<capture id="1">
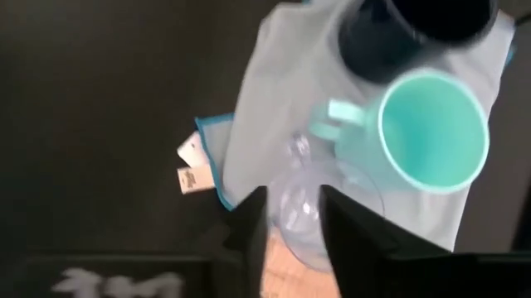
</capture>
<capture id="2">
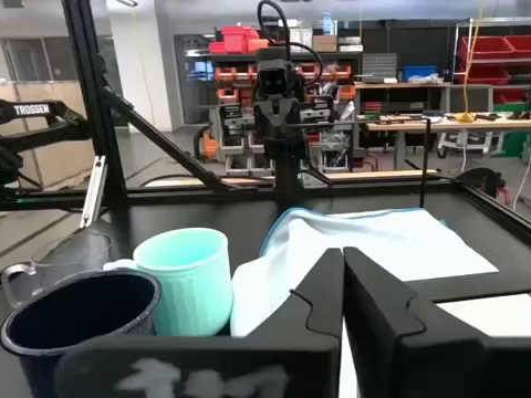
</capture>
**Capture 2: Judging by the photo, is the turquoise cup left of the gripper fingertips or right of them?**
left

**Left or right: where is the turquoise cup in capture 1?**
right

